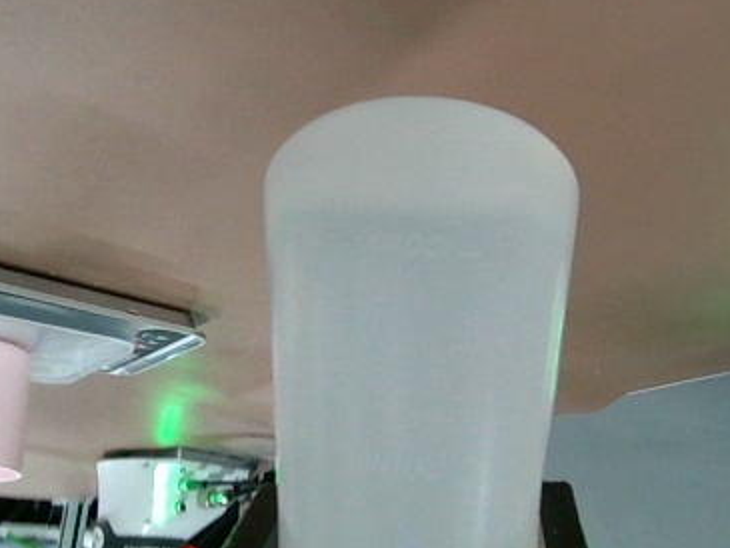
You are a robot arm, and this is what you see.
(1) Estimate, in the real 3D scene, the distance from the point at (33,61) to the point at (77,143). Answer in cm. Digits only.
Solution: 6.3
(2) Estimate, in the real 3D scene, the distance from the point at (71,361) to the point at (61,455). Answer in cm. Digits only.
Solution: 70.6
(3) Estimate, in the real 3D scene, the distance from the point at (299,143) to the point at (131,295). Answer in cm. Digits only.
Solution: 45.2
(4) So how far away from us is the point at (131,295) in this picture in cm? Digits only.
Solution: 58.4
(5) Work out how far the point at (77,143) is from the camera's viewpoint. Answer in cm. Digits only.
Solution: 39.2
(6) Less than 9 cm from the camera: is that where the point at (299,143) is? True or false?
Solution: false
